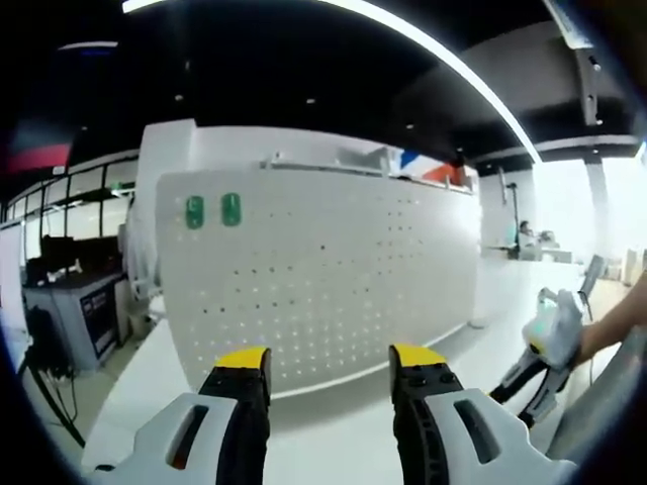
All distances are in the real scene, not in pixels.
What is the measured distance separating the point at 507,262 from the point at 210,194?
76.68 inches

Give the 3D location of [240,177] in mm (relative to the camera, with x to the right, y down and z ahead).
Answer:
(-119, -95, 267)

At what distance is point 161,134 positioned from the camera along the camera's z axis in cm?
180.1

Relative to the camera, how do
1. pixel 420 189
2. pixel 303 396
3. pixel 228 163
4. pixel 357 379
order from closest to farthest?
pixel 303 396 → pixel 357 379 → pixel 420 189 → pixel 228 163

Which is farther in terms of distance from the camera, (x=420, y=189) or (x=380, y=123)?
(x=380, y=123)

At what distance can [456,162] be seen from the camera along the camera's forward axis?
392.2cm

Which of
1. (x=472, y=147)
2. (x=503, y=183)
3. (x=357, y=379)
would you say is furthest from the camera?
(x=472, y=147)

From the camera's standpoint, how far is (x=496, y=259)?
4.760 ft

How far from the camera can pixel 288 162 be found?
2155 millimetres

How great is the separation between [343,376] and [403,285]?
0.682 feet

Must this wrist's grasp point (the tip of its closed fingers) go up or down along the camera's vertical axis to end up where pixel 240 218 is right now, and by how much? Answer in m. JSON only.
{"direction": "up", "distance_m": 0.088}

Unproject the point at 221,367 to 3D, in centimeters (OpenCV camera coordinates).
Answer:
(-4.9, 5.6, 8.0)

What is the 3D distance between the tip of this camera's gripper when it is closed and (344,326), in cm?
23.5

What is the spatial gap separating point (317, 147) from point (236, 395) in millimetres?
3171

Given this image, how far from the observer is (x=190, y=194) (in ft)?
0.793

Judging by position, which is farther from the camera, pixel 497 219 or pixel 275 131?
pixel 497 219

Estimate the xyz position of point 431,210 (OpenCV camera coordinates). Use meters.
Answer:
(0.220, -0.076, 0.411)

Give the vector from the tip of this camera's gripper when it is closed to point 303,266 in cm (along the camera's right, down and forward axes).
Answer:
(-3.1, -2.3, 18.6)

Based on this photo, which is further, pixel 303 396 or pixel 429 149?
pixel 429 149

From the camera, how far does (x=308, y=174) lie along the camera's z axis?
1.002 feet

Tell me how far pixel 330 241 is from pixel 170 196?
0.802 ft

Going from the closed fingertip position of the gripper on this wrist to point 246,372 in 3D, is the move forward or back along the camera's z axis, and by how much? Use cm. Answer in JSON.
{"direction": "back", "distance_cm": 4.5}

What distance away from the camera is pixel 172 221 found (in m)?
0.234

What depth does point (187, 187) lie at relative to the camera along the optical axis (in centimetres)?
23.9

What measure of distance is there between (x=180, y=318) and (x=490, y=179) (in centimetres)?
585.1

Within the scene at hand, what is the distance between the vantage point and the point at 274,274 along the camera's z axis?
0.964 feet

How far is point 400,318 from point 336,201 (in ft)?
0.847
